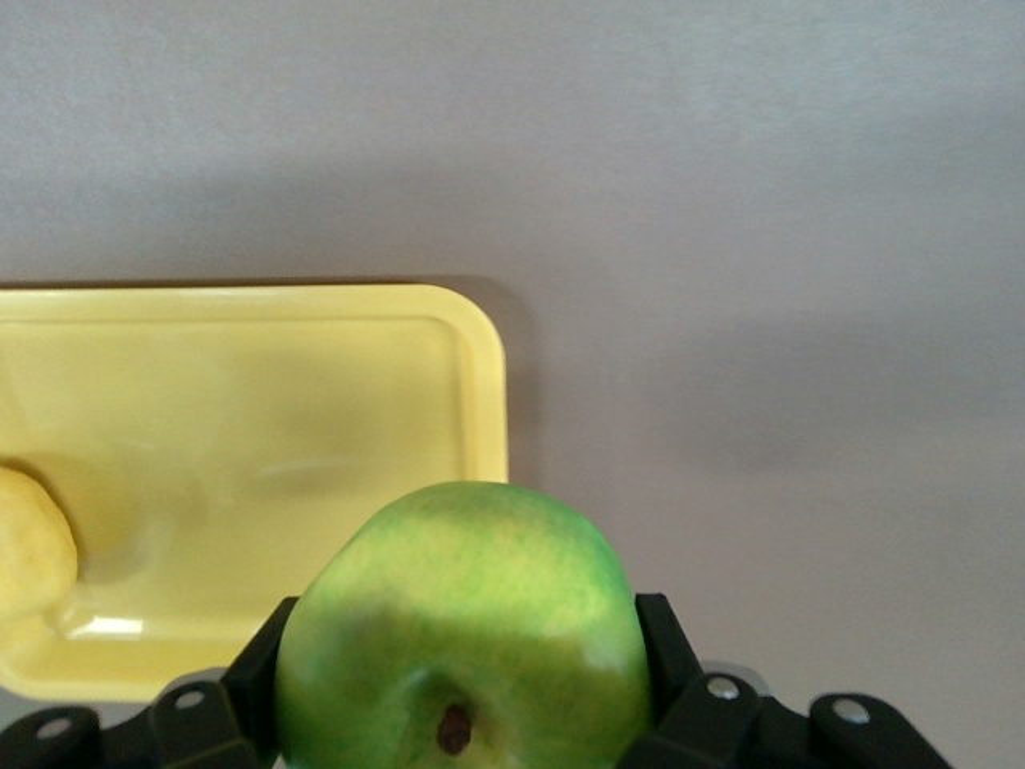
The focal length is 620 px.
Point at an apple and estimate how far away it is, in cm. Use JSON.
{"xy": [468, 636], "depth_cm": 11.4}
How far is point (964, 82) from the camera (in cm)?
26.2
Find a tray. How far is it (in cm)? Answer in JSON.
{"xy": [215, 433], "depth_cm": 34.0}
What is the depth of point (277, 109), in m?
0.278
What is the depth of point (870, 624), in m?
0.373
